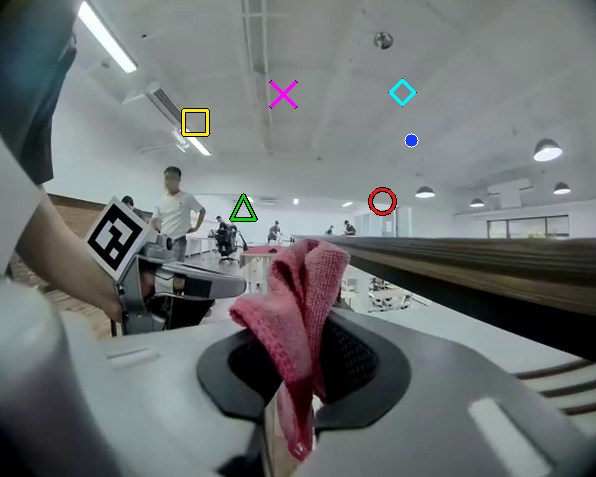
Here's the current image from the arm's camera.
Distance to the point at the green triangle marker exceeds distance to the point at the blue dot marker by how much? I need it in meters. 3.26 m
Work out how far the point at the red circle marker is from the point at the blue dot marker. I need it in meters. 2.01 m
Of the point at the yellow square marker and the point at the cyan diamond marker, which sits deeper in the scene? the point at the yellow square marker
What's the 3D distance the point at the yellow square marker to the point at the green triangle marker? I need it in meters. 3.72 m
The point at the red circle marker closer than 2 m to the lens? no
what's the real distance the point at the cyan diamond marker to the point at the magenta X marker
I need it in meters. 2.06 m
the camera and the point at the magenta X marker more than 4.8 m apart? no
